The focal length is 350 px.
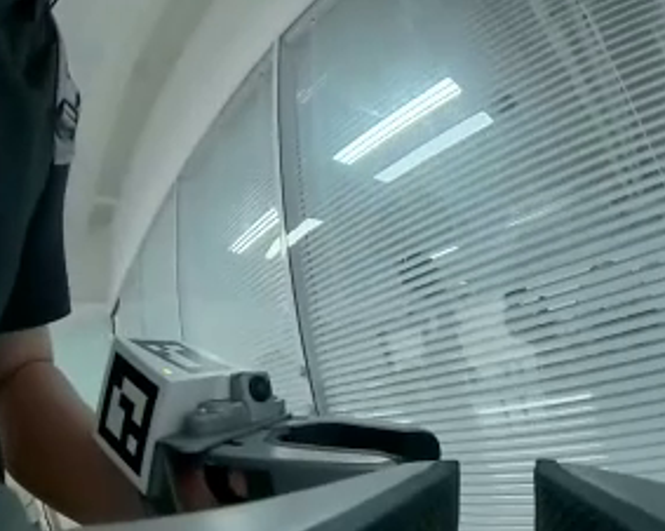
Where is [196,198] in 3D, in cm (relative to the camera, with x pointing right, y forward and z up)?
(-68.3, 187.8, 32.3)

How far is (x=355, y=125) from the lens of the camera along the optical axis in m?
0.937

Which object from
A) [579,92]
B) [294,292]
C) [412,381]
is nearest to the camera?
[579,92]

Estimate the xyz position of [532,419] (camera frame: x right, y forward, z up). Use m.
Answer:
(0.322, 0.511, -0.273)

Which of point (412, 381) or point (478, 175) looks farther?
point (412, 381)

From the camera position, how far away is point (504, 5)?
617 millimetres

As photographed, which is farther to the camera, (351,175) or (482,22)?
(351,175)

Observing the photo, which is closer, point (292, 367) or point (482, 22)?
point (482, 22)

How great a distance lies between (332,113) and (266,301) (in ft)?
1.978

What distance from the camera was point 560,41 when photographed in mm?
513

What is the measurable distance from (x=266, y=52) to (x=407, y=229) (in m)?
1.103

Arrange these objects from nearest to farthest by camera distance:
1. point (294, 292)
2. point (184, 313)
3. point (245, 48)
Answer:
point (294, 292), point (245, 48), point (184, 313)

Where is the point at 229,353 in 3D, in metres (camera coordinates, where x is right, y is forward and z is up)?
(-0.408, 1.448, -0.330)

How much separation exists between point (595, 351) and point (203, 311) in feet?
5.225

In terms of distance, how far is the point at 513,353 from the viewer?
21.63 inches

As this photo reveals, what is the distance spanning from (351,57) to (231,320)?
0.997 meters

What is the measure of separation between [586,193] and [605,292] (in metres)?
0.170

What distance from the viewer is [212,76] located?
6.196ft

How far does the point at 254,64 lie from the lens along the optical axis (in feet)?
4.802

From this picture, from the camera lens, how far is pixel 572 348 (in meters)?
0.466

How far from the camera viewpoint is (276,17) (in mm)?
1401

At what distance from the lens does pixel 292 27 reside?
1.291m
